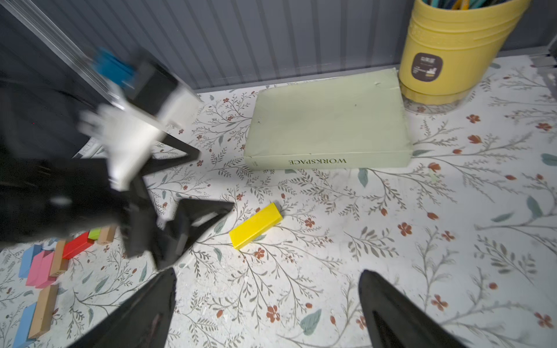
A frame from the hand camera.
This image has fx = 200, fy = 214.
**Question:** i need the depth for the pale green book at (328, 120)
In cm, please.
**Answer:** The pale green book at (328, 120) sits about 34.6 centimetres away.

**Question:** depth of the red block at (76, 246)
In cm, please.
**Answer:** 41.1 centimetres or so.

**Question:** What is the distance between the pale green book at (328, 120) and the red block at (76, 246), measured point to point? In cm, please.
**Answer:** It's about 56.6 centimetres.

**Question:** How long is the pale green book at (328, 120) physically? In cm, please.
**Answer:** Around 27.1 centimetres, longest side.

